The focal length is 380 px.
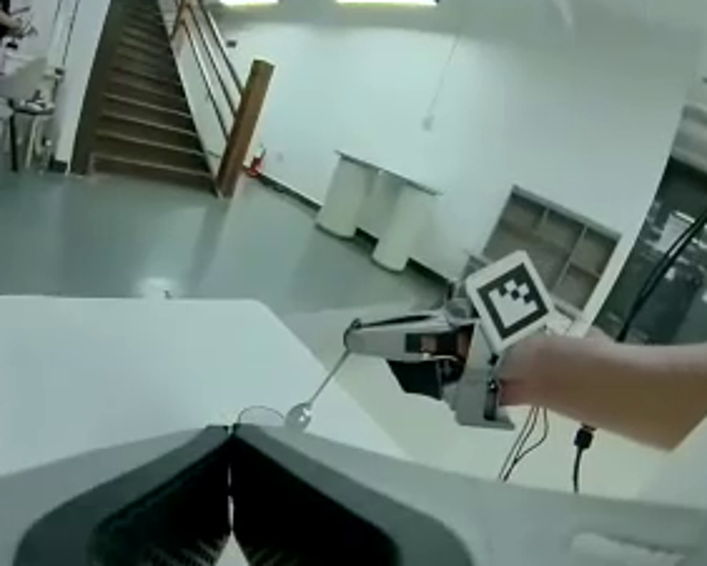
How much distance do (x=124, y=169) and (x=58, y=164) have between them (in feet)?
1.92

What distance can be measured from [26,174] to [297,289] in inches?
77.30

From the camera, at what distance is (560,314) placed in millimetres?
2665

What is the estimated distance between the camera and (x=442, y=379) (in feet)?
1.25

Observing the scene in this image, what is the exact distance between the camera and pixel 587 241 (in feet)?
8.96

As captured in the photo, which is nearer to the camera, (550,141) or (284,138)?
(550,141)

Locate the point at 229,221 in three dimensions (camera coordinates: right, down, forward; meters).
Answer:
(-0.912, -0.459, 2.691)

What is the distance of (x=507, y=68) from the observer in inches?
118.18

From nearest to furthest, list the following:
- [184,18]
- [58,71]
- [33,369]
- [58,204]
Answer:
1. [33,369]
2. [58,204]
3. [58,71]
4. [184,18]

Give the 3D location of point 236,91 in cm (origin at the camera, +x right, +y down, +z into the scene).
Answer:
(-118.6, -210.5, 366.8)

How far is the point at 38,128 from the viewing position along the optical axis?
1.87 meters

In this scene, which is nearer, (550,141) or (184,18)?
(550,141)

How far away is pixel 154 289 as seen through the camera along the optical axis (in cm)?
150.4

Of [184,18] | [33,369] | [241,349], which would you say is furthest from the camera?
[184,18]

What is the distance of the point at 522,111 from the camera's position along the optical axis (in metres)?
2.98

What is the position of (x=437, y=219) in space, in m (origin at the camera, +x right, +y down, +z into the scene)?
(0.755, -0.556, 3.426)

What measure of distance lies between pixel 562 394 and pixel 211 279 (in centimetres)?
173.4

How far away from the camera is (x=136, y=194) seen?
2358 mm

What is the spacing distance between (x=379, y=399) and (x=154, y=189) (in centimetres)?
223.7

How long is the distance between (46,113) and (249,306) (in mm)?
2415

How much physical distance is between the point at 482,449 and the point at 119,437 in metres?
2.02

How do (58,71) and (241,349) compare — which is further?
(58,71)

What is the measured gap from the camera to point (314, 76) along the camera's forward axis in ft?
13.32
